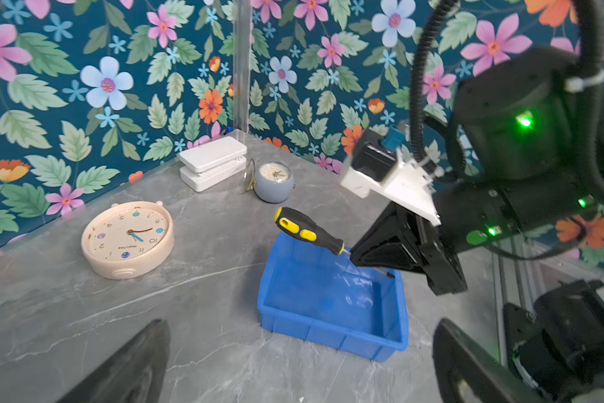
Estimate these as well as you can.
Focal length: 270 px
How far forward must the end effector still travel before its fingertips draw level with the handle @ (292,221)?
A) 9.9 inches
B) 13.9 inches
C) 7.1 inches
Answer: C
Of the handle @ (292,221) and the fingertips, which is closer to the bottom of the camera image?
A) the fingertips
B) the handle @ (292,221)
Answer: A
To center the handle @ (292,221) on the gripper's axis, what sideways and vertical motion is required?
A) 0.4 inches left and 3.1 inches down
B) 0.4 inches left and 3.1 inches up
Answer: A
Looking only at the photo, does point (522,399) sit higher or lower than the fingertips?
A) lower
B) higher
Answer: A
